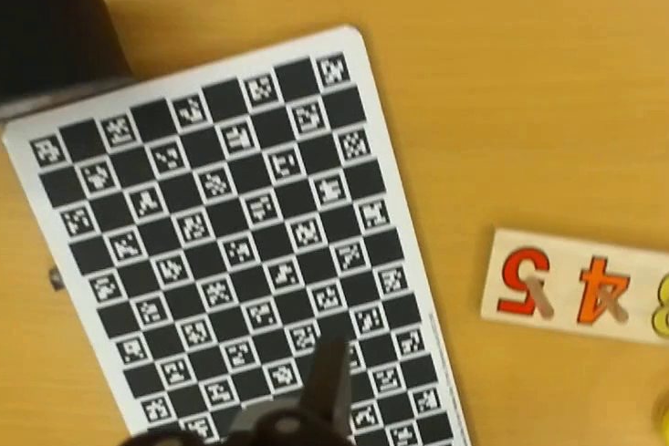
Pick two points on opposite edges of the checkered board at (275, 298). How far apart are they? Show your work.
Actual size ~ 19.8 cm
Opposite edges: (93, 347), (419, 260)
Size in pixels = sqrt((419 - 93)**2 + (347 - 260)**2) = 337 px
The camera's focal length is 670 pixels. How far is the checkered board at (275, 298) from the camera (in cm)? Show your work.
Depth = focal length * actual size / size in pixels = 670 * 19.8 / 337 = 39.4 cm
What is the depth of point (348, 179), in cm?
37.1
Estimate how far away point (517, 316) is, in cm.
39.1
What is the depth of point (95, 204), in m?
0.370
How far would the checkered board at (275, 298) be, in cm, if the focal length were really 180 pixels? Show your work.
Depth = focal length * actual size / size in pixels = 180 * 19.8 / 337 = 10.6 cm
